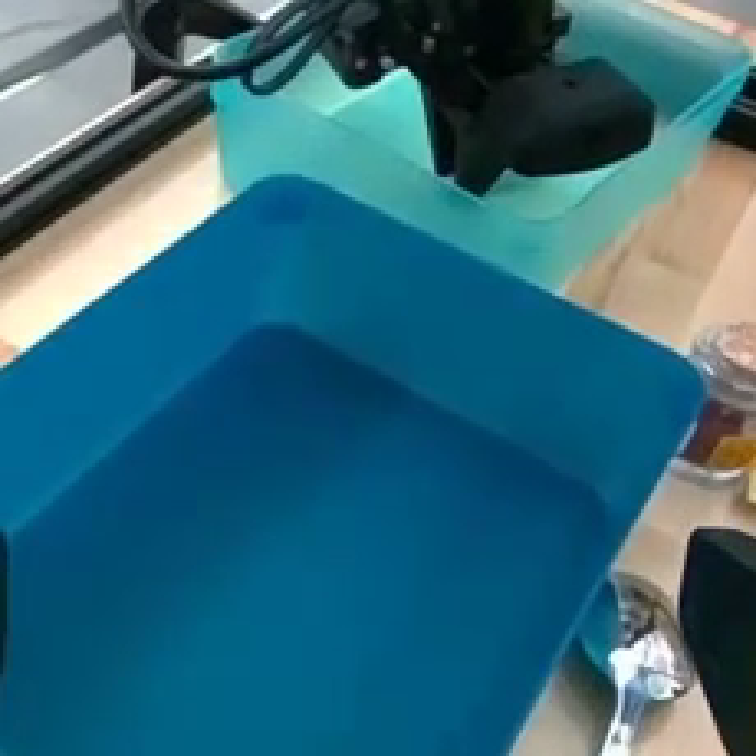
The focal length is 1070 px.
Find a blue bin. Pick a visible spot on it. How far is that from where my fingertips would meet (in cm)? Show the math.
Where the fingertips would meet: at (358, 572), depth: about 11.0 cm
Blue bin: at (284, 570), depth: about 37.0 cm
Forward = object depth - fingertip depth = 37.0 - 11.0 = 26.0 cm
Right of the fingertips: about -0.1 cm
Down from the fingertips: about 4.5 cm
Distance = sqrt(forward^2 + right^2 + down^2) = sqrt(26.0^2 + (-0.1)^2 + 4.5^2) = 26.4 cm
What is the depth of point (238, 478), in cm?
39.8
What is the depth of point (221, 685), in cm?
33.6
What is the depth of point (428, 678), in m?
0.345
